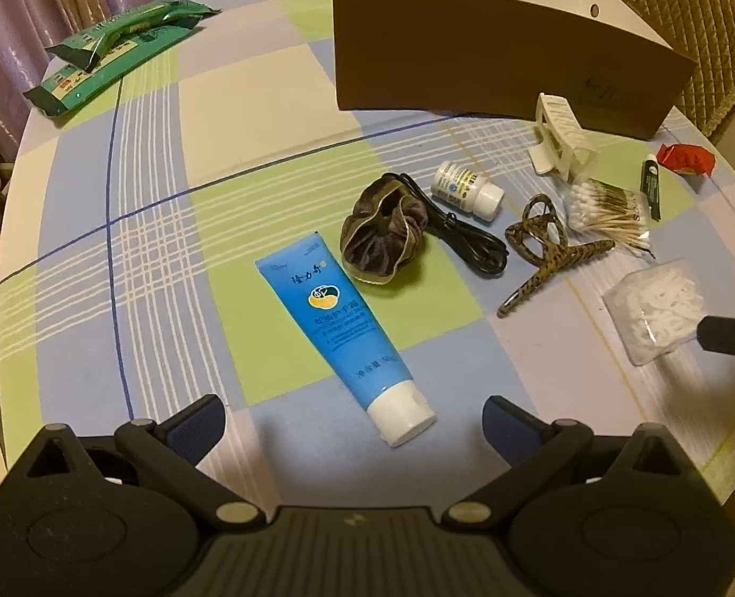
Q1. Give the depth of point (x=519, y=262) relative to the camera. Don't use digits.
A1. twenty-five centimetres

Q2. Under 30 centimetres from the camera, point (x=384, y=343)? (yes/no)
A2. yes

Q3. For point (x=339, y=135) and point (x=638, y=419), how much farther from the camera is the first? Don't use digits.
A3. ten centimetres

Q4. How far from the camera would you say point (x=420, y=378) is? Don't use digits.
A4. twenty-one centimetres

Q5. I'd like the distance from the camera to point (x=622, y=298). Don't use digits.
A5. twenty-two centimetres

